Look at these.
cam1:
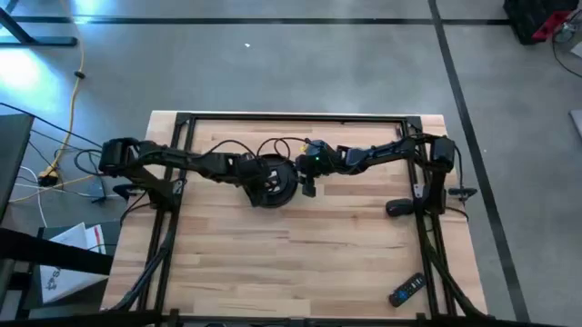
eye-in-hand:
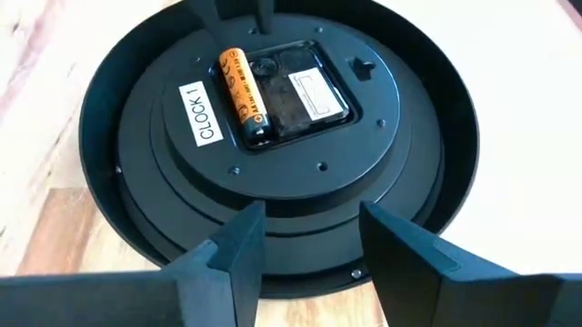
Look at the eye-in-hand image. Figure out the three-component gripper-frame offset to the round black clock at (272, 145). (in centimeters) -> Left 1.9 cm, up 1.4 cm, forward 4.2 cm
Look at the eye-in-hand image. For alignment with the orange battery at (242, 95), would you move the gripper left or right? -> Left
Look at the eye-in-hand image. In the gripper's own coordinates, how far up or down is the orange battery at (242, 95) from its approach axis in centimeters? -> Up 3.6 cm
